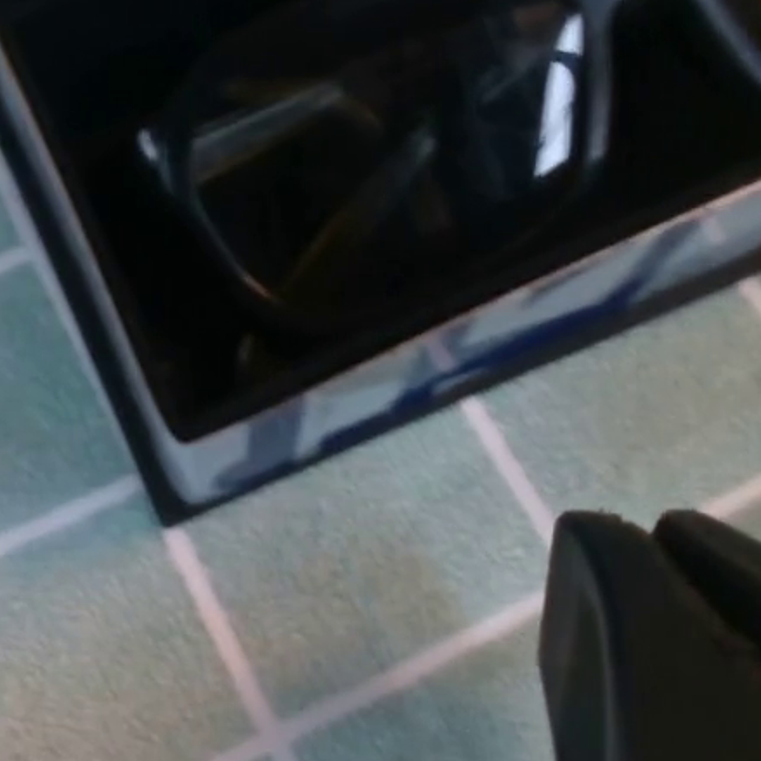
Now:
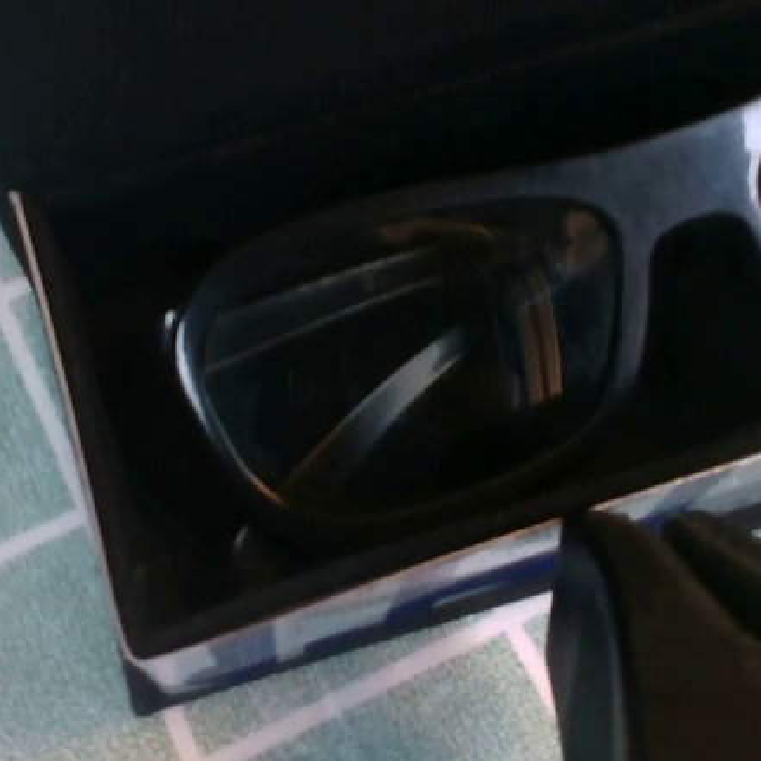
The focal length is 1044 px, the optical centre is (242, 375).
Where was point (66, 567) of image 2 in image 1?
[15, 299]
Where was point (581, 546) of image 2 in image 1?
on the gripper
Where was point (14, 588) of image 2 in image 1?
out of view
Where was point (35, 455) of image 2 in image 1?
out of view
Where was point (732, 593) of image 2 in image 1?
on the gripper
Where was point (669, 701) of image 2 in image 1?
on the gripper
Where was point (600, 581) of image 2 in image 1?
on the gripper
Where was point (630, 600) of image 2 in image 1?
on the gripper
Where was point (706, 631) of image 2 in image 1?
on the gripper
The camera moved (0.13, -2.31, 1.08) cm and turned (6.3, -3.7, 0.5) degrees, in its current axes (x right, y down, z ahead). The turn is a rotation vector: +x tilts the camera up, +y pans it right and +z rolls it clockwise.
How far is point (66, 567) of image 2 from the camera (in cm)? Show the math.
In image 1: (15, 299)
Lens distortion: small
Without the rotation = (15, 299) rotated by (-6.3, 3.7, -0.5) degrees = (85, 416)
Parallax in y = 416 - 567 = -151 px
Pixels from centre = 416 - 375 = 41 px
Depth = (focal length * move down - pixels from centre * move ahead) / parallax = (1044 * (-2.31) - 41 * 1.08) / (-151) = (-2411.64 - 44.28) / (-151) = -2455.92 / (-151) = 16.3 cm
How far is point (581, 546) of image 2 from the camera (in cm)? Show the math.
In image 1: it moves with the camera, so can't triangulate
Depth by eye ≈ 10.7 cm
